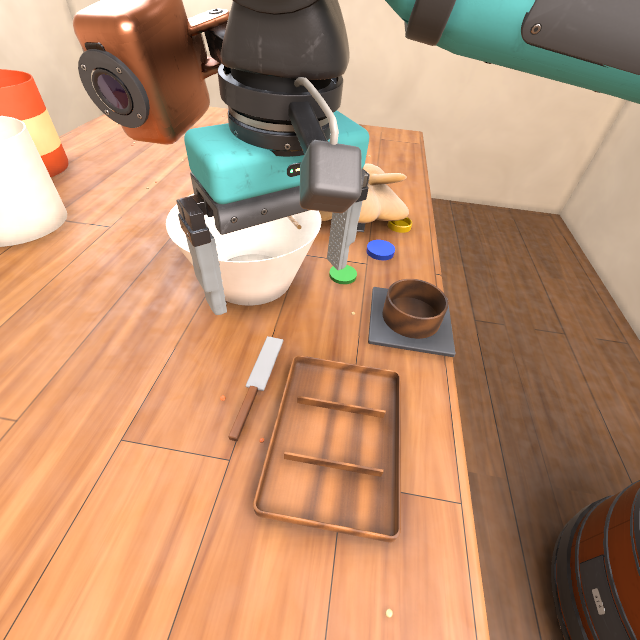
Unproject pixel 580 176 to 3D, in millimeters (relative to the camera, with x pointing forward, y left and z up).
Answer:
(2344, -1704, 938)

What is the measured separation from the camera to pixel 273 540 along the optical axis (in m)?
0.38

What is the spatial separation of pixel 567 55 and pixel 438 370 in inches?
17.76

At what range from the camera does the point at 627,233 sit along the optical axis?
186.8cm

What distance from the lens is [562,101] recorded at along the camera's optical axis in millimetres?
2082

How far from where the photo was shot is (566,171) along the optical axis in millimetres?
2336

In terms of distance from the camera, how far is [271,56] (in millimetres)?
169

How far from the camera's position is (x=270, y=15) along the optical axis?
0.16 meters

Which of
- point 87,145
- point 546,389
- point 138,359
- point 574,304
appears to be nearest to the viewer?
point 138,359

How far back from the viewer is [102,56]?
0.19m

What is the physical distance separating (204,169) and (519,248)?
2393 mm

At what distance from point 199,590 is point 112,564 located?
0.09 meters

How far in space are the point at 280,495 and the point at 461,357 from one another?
51.62 inches

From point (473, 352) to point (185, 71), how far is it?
157.4cm

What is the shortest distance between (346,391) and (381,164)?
2.784 ft

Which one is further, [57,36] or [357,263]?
[57,36]

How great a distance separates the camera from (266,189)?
8.62 inches

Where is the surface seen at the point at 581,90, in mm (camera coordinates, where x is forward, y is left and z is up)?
(2033, -1483, 1302)

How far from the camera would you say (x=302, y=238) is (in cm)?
66.1

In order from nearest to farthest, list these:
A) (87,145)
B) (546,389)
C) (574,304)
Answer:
(87,145), (546,389), (574,304)

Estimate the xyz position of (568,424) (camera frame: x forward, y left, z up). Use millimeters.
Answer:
(1345, -933, -392)

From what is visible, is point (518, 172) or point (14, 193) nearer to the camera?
point (14, 193)

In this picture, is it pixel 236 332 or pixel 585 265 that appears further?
pixel 585 265
